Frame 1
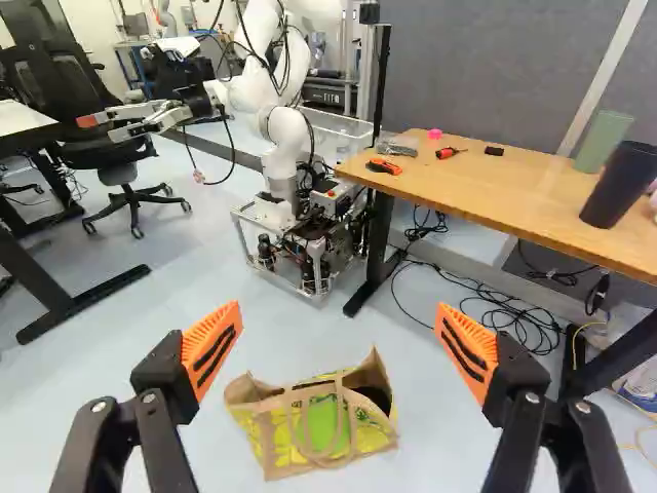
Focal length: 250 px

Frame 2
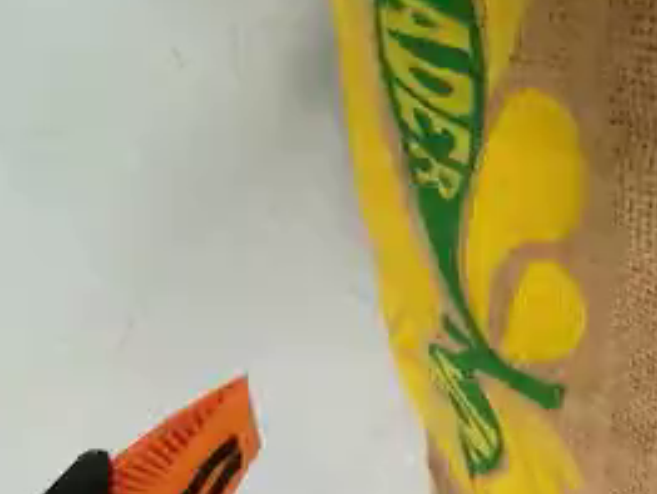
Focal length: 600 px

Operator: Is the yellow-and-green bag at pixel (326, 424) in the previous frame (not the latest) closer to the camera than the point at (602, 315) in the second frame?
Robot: No
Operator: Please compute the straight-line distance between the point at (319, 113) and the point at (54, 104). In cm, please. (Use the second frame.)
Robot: Roughly 15.9cm
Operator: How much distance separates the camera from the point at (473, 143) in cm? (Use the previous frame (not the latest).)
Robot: Roughly 100.8cm
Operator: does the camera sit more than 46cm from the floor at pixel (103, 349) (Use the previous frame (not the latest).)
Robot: Yes
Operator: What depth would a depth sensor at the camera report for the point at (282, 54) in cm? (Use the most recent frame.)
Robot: Roughly 39.7cm
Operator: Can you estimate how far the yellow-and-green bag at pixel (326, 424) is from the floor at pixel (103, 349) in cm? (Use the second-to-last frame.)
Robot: Roughly 106.2cm
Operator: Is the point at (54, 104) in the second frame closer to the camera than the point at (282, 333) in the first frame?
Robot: Yes
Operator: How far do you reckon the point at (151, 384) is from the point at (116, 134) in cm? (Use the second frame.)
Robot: Roughly 19.8cm
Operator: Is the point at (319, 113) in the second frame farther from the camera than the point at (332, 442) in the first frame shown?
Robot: No
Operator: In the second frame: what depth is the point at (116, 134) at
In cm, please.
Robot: Roughly 43.2cm
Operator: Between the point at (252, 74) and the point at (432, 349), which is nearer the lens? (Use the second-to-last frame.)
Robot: The point at (252, 74)
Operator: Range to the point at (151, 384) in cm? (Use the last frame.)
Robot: Roughly 51.6cm
